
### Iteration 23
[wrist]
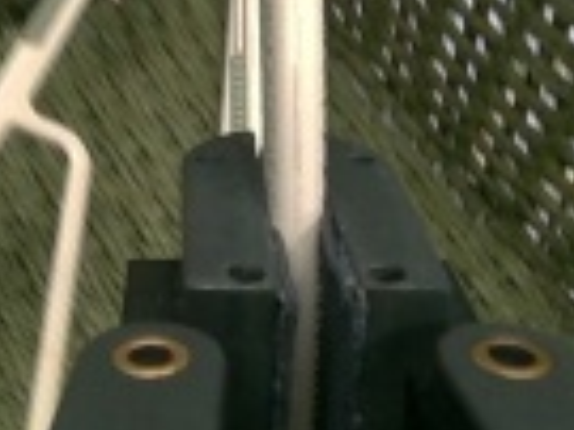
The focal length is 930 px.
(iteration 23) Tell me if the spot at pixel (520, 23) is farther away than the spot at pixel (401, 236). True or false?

True.


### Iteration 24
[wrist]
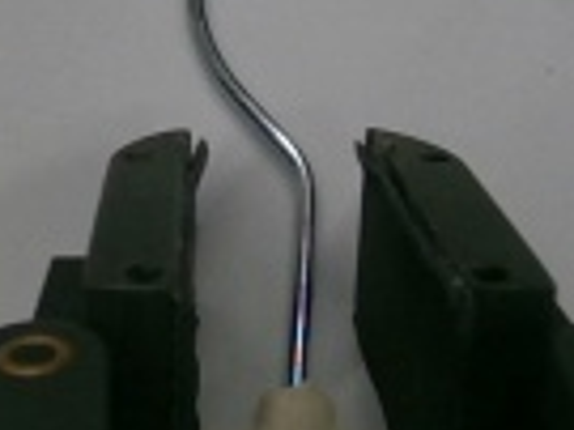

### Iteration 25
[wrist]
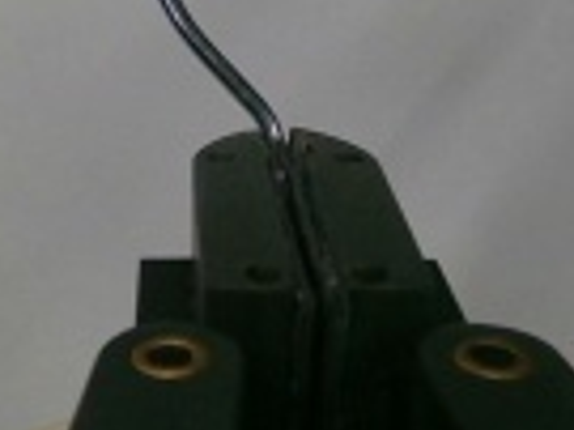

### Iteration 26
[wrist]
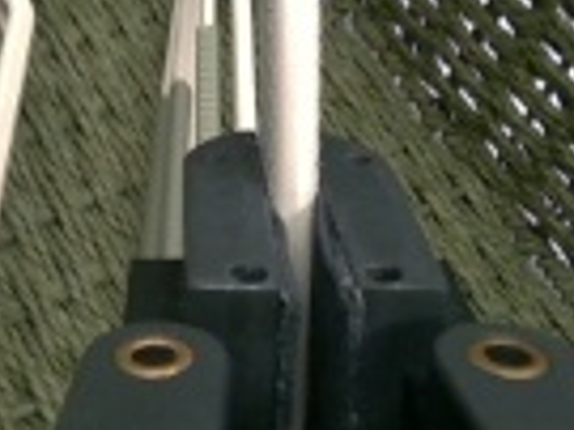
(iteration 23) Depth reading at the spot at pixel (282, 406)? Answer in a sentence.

It's 3 inches away.

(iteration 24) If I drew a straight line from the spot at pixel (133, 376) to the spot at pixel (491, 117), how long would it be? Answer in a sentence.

That's roughly 3 inches.

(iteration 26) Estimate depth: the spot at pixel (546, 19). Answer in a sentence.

Its depth is about 9 inches.

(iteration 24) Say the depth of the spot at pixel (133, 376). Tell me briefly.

Roughly 3 inches.

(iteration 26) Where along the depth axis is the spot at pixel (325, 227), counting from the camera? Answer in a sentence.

Its depth is about 3 inches.

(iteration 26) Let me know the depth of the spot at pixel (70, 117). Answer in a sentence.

I'd estimate 11 inches.

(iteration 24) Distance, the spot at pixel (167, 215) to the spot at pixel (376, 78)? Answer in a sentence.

It's about 2 inches.

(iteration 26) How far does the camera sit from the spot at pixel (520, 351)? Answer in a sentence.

I'd estimate 3 inches.

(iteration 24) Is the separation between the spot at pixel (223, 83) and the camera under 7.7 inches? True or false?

True.

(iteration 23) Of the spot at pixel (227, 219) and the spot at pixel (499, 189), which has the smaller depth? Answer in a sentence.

Pretty sure it's the spot at pixel (227, 219).

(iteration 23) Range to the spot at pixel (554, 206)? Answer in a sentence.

That's 11 inches.

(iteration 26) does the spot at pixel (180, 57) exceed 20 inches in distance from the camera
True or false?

False.

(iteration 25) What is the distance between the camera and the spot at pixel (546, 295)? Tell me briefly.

About 8 inches from the camera.

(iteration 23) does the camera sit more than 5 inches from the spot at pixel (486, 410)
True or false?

False.

